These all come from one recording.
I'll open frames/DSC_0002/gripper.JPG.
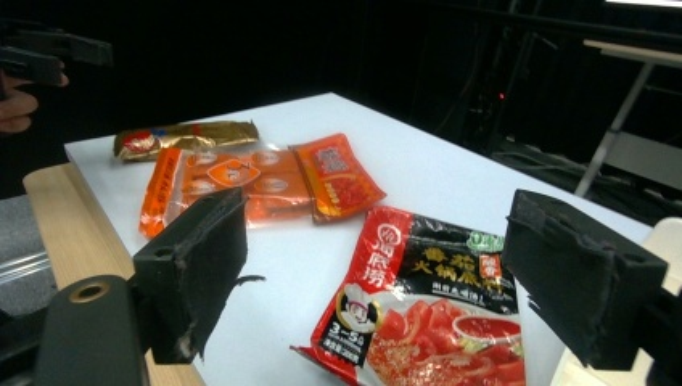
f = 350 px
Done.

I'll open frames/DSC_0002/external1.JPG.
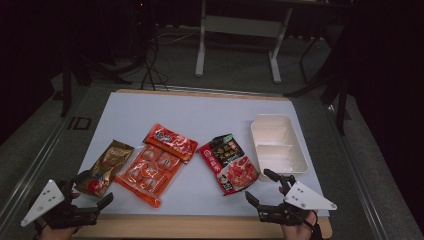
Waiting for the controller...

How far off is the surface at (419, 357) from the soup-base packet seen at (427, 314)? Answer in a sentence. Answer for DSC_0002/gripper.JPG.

The soup-base packet seen at (427, 314) and the surface at (419, 357) sit about 4.1 cm from each other.

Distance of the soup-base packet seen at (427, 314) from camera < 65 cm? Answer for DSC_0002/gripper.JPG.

Yes.

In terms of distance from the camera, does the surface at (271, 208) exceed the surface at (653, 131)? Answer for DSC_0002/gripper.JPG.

No.

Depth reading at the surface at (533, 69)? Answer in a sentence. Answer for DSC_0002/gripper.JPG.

The distance from the camera to the surface at (533, 69) comes out to 199.2 cm.

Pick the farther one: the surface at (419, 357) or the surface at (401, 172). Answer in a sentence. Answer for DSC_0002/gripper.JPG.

Between the surface at (419, 357) and the surface at (401, 172), the object deeper in the scene is the surface at (401, 172).

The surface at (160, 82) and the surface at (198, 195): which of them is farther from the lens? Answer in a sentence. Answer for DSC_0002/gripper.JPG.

Seen from the camera, of the surface at (160, 82) and the surface at (198, 195) the further one is the surface at (160, 82).

